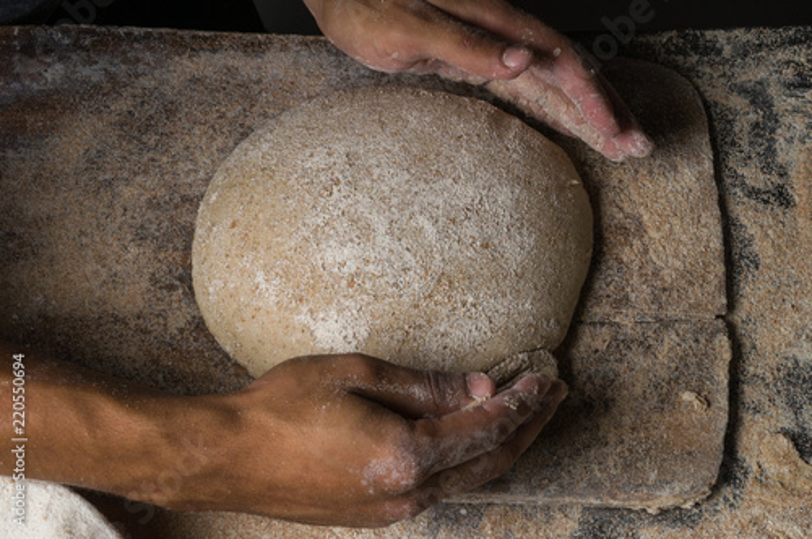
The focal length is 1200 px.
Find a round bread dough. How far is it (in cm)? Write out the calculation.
Position in the image: (393, 234)
Edge pixels: (195, 244), (591, 224)
Size in pixels = sqrt((591 - 195)^2 + (244 - 224)^2) = 397 px
Physical size ≈ 19.0 cm
Depth = focal length * physical size / size in pixels = 1200 * 19.0 / 397 = 57.4 cm
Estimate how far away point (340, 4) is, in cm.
59.9
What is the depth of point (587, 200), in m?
0.62
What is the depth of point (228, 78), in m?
0.65
